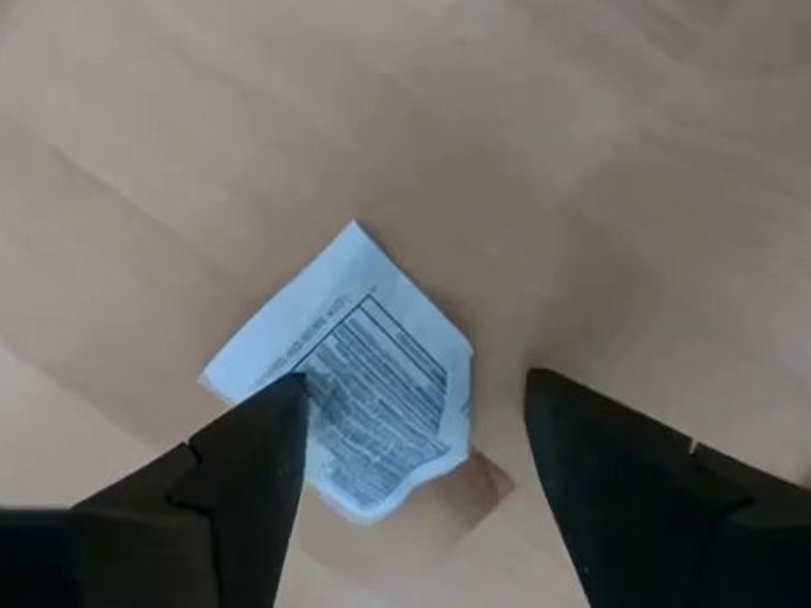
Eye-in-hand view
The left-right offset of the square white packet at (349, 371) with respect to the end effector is 0.013 m left.
